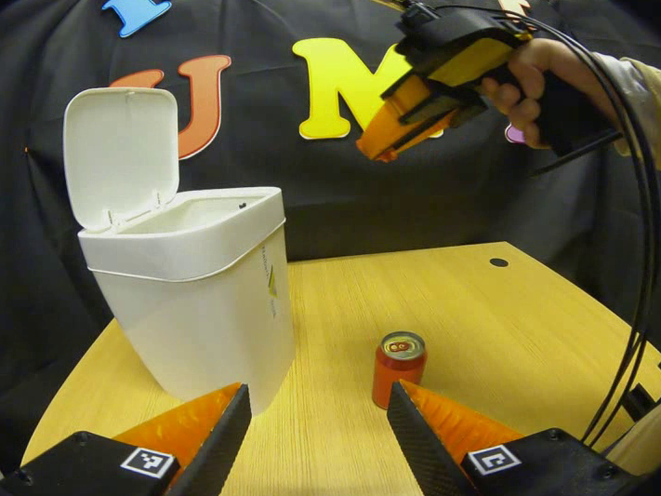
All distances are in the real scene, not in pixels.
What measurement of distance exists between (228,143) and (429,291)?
1.848 feet

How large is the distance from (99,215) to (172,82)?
0.478 meters

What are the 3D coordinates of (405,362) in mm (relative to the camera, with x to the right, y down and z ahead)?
(82, 137, 289)

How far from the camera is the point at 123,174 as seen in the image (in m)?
0.290

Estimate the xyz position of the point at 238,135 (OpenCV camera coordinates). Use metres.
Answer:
(-0.196, -0.281, 0.584)

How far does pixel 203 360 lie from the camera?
271 millimetres

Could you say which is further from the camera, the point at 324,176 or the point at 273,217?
the point at 324,176

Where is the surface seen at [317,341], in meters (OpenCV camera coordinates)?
(-0.021, 0.177, 0.471)

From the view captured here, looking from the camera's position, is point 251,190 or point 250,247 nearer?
point 250,247

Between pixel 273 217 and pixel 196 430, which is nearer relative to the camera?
pixel 196 430

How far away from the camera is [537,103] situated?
0.147 meters

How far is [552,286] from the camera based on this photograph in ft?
1.877

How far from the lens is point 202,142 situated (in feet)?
1.876

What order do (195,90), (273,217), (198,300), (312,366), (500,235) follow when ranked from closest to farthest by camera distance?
(198,300) < (273,217) < (312,366) < (195,90) < (500,235)

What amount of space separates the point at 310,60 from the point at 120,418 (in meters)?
0.831

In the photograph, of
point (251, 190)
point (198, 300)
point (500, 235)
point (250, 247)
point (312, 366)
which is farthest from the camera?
point (500, 235)

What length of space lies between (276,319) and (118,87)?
72.4 cm

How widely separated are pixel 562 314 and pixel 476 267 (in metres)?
0.271

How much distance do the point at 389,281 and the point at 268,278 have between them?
0.392 meters

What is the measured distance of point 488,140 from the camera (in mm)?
671

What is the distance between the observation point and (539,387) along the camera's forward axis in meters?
0.306

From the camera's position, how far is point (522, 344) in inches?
15.90

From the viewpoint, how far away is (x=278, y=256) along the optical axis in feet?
1.128
